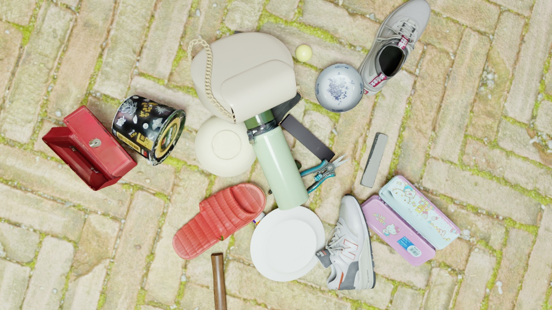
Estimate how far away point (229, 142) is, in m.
0.865
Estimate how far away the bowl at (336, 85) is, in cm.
93.5
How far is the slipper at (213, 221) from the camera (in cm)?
89.6
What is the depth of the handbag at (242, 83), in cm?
83.8
